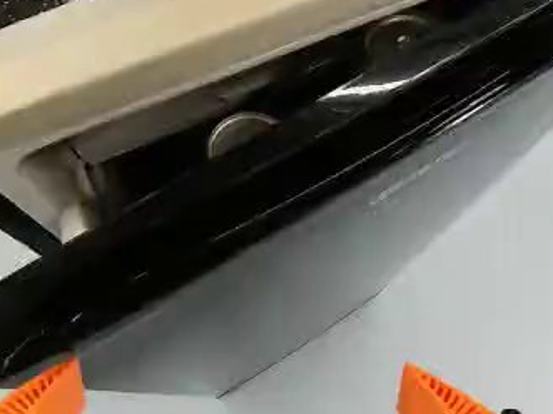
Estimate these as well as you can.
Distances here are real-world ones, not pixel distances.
The point at 104,111 and the point at 336,381 sit about eighty centimetres from each other.
Looking through the camera, the point at 7,166 is about twenty-two centimetres away.
The point at 50,64 has a depth from the camera of twenty centimetres.
The point at 2,194 appears at a camera distance of twenty-three centimetres.
The point at 7,166 and the point at 298,371 sit about seventy-seven centimetres from each other.
Seen from the camera, the point at 458,326 lies further off than the point at 104,111 by about seventy-two centimetres.
The photo places the point at 298,371 at a depth of eighty-five centimetres.
From the look of it, the point at 336,381 is eighty-five centimetres from the camera.
